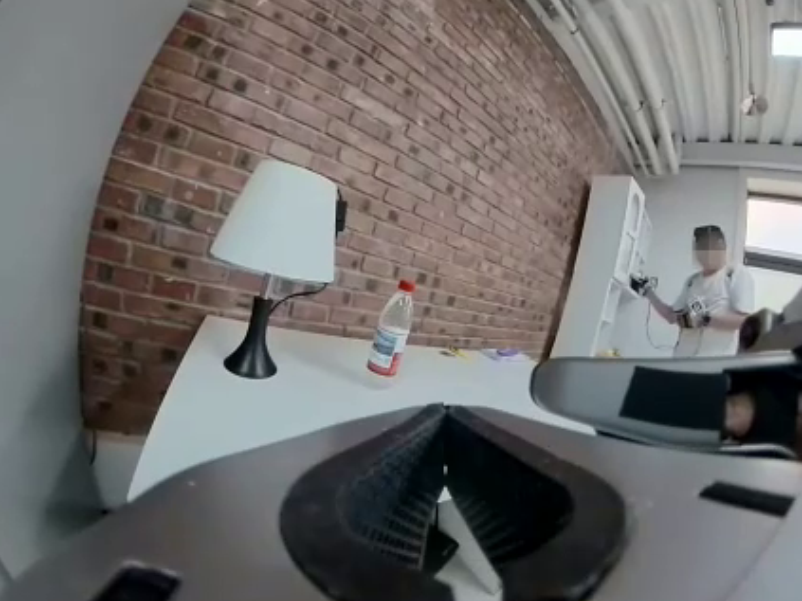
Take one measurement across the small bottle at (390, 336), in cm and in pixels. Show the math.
Actual span ≈ 19.3 cm
Opposite edges: (379, 375), (406, 282)
Apparent span = sqrt((406 - 379)^2 + (375 - 282)^2) = 97 px
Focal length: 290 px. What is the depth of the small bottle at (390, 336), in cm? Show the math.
Depth = focal length * actual span / apparent span = 290 * 19.3 / 97 = 57.7 cm
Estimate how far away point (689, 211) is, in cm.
220.1
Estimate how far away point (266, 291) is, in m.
0.461
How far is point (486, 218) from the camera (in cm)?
123.1
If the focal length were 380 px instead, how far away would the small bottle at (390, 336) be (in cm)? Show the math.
Depth = focal length * actual span / apparent span = 380 * 19.3 / 97 = 75.6 cm
